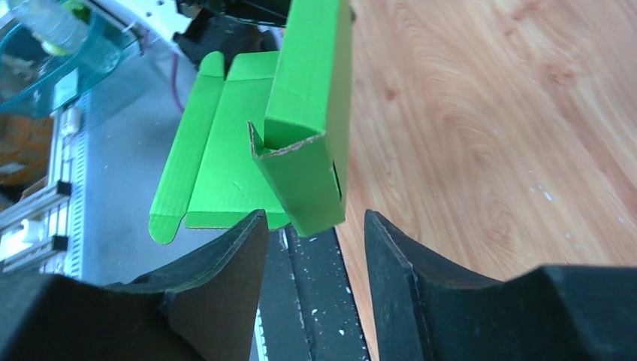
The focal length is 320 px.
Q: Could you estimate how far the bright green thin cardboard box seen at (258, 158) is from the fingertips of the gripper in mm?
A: roughly 43 mm
